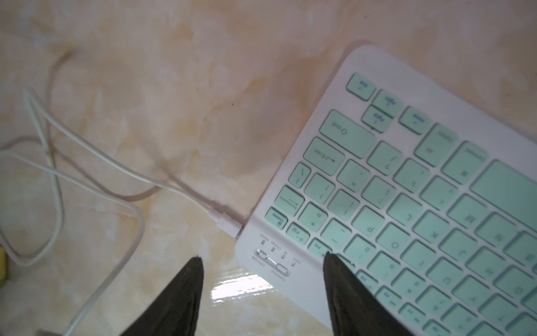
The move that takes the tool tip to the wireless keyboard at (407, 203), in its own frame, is 87 millimeters to the right, 16 millimeters up and 29 millimeters forward.
